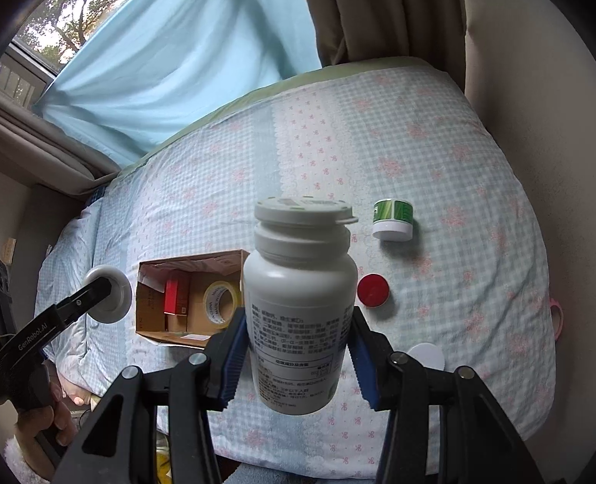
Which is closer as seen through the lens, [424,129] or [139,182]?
[424,129]

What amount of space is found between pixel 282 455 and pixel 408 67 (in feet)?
3.356

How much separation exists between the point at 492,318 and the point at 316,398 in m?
0.380

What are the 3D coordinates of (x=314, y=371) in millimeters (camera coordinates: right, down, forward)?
(7, 51, 84)

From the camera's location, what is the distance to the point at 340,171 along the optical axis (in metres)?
0.474

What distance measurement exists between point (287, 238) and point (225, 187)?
55.0 cm

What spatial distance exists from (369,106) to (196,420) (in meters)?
0.628

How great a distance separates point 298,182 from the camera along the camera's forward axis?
0.502 m

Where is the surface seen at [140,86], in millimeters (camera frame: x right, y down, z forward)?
(-679, -692, 686)

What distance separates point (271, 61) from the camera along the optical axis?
2.461 feet

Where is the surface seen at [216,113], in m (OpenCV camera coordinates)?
(-0.288, -0.459, 0.713)

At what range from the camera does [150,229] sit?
2.146 feet

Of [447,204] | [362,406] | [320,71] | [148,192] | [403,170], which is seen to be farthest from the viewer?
[148,192]

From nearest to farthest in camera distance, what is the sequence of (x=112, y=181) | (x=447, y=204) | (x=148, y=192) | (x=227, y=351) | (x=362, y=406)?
(x=227, y=351)
(x=362, y=406)
(x=447, y=204)
(x=148, y=192)
(x=112, y=181)

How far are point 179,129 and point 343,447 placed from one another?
134.6 centimetres

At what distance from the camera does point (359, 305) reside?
39.0cm

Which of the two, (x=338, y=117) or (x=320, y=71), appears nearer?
(x=338, y=117)

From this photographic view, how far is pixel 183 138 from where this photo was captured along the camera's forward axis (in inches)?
28.70

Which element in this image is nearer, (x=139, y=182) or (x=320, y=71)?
(x=320, y=71)

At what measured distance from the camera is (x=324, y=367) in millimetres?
85

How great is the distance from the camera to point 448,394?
0.056 m

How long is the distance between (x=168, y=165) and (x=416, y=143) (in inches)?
30.48

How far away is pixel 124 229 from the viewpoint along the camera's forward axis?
0.726 m
